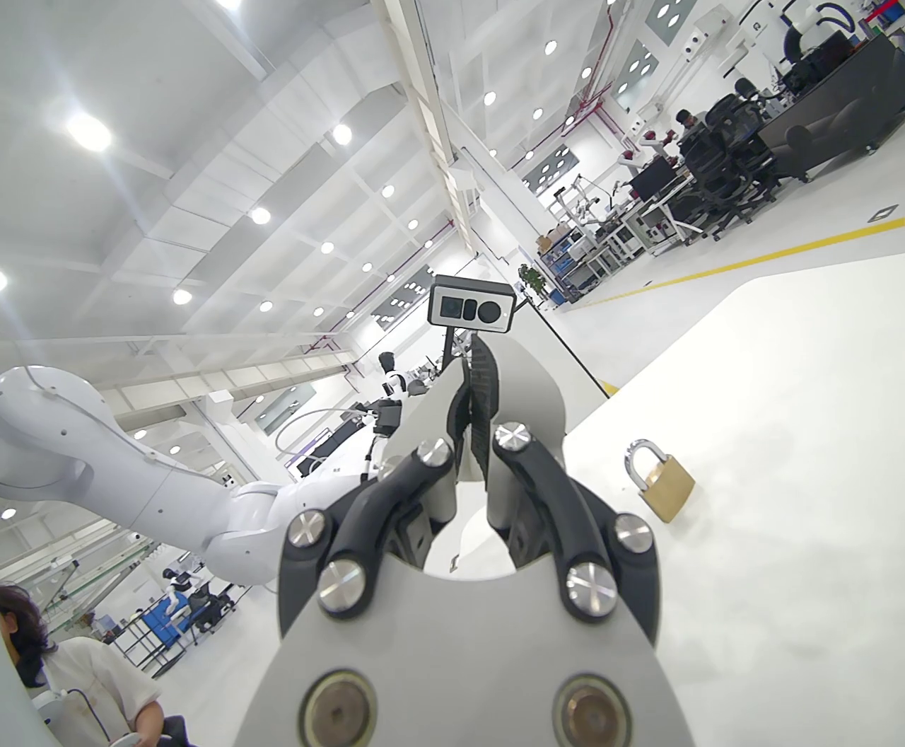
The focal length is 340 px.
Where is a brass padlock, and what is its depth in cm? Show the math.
Location: (661, 484)
Edge pixels: (640, 492), (676, 459)
Apparent size = sqrt((676 - 640)**2 + (492 - 459)**2) = 49 px
Real size ~ 4.2 cm
Depth = focal length * real size / apparent size = 340 * 4.2 / 49 = 29.1 cm
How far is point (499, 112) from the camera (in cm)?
508.6
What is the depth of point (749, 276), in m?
2.19
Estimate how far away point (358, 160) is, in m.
4.01
